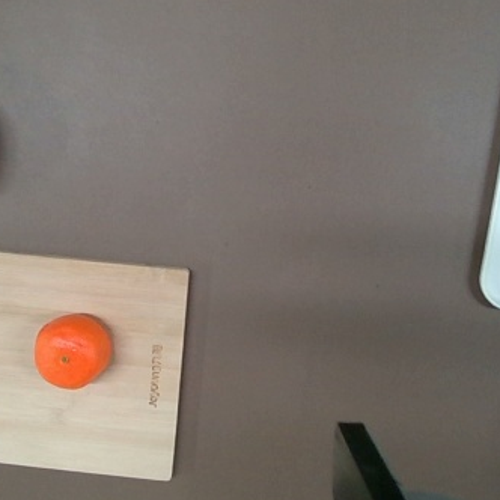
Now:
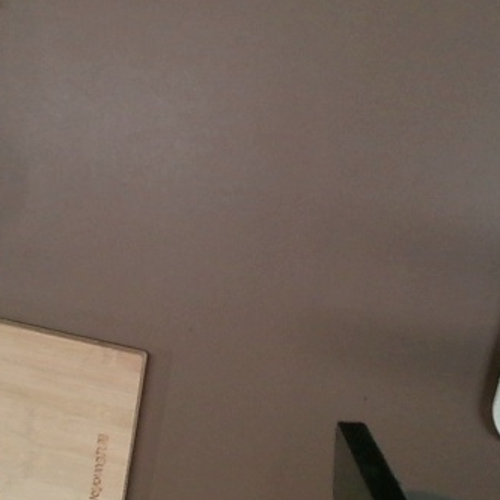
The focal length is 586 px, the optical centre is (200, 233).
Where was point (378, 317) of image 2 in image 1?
[383, 215]
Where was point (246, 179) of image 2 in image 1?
[264, 109]
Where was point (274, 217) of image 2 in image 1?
[291, 139]
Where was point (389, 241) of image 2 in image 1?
[387, 151]
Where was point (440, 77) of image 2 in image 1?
[418, 11]
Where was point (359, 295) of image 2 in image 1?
[366, 199]
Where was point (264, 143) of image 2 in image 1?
[277, 77]
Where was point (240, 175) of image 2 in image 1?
[259, 106]
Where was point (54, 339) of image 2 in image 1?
[106, 265]
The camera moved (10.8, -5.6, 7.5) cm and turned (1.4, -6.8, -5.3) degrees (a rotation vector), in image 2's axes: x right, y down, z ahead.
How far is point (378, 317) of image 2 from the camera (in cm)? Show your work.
In image 1: (383, 215)
Lens distortion: small
With the camera's turn undone = (383, 215) rotated by (-1.4, 6.8, 5.3) degrees = (463, 250)
Shift in x = 463 - 378 = 85 px
Pixels from centre = 463 - 200 = 263 px
Depth = (focal length × move right - pixels from centre × move ahead) / shift = (586 × 10.8 - 263 × 7.5) / 85 = (6328.8 - 1972.5) / 85 = 4356.3 / 85 = 51.3 cm
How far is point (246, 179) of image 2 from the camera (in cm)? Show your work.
In image 1: (264, 109)
Lens distortion: small
With the camera's turn undone = (264, 109) rotated by (-1.4, 6.8, 5.3) degrees = (346, 131)
Shift in x = 346 - 246 = 100 px
Pixels from centre = 346 - 200 = 146 px
Depth = (focal length × move right - pixels from centre × move ahead) / shift = (586 × 10.8 - 146 × 7.5) / 100 = (6328.8 - 1095) / 100 = 5233.8 / 100 = 52.3 cm
